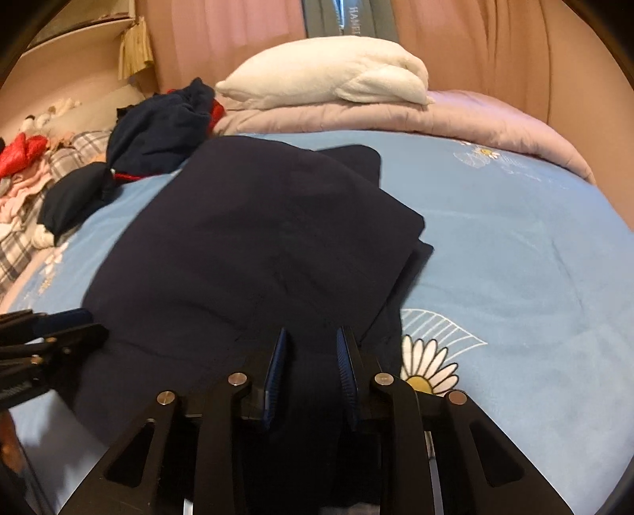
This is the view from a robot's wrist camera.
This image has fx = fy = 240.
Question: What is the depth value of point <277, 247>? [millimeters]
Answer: Estimated at 170 mm.

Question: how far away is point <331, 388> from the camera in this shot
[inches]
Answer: Roughly 4.3 in.

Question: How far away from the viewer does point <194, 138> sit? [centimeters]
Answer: It's 42.7 cm away.

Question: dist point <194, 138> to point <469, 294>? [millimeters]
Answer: 555 mm or so.

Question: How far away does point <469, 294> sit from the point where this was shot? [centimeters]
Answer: About 13.9 cm.

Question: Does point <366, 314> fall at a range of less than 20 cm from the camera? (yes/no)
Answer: yes

